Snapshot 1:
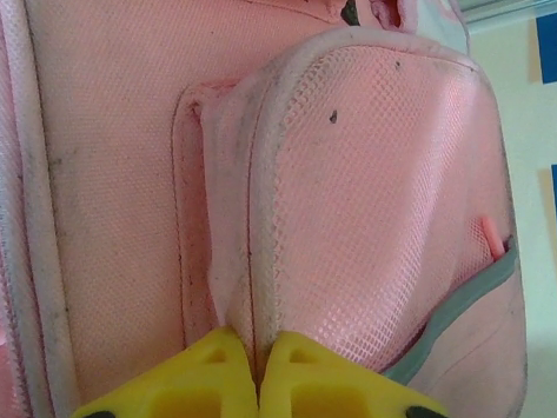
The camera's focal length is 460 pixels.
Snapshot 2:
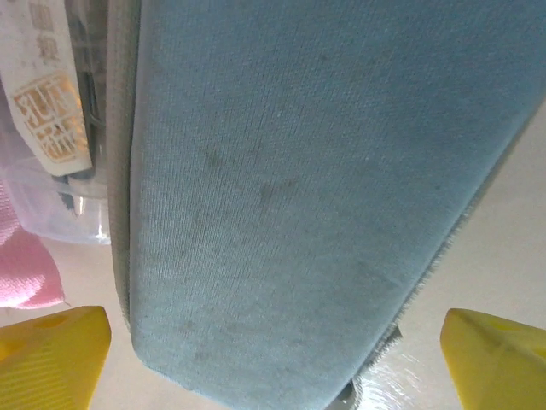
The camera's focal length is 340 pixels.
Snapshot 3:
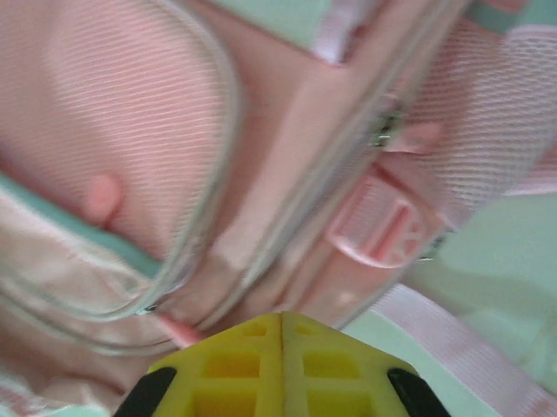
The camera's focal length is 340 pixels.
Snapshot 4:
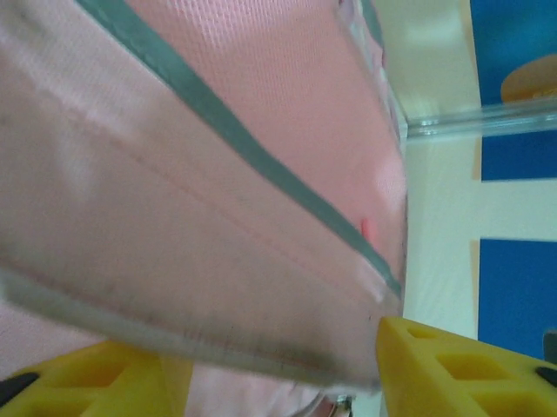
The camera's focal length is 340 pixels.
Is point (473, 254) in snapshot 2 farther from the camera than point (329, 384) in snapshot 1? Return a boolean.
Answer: True
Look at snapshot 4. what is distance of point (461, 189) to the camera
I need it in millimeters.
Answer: About 648 mm
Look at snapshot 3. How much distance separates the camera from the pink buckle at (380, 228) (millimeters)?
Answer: About 133 mm
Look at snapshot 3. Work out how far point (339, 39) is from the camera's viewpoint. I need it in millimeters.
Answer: About 112 mm
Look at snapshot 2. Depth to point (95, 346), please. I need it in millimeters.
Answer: About 89 mm
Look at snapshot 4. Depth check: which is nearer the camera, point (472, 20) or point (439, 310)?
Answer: Point (472, 20)
